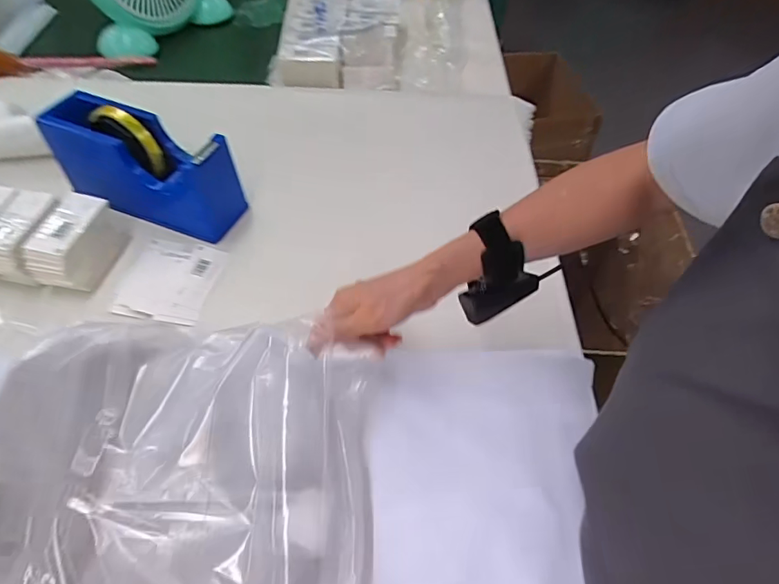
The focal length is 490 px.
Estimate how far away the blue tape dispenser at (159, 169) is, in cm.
56.2
